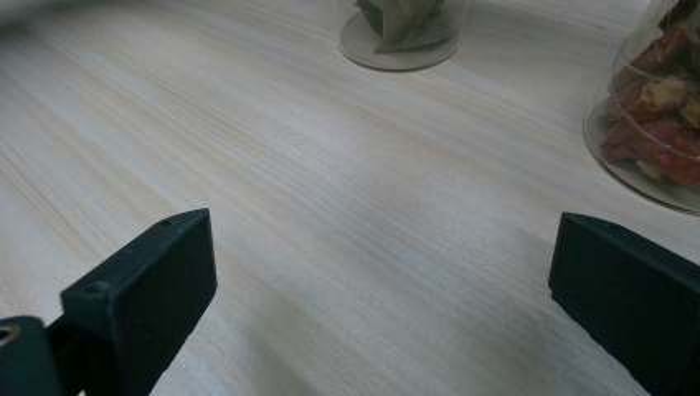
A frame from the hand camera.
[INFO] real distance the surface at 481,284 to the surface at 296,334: 5.8 centimetres
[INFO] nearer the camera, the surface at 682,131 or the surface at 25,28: the surface at 682,131
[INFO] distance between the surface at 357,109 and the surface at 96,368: 13.0 centimetres
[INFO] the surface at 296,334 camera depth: 10.6 centimetres
